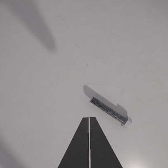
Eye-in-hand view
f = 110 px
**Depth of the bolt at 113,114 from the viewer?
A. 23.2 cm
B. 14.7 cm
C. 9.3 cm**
B. 14.7 cm

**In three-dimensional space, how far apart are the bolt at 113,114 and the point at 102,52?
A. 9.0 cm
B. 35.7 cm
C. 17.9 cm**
A. 9.0 cm

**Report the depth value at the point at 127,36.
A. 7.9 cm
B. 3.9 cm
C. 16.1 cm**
C. 16.1 cm

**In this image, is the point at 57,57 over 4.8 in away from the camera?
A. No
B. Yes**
B. Yes

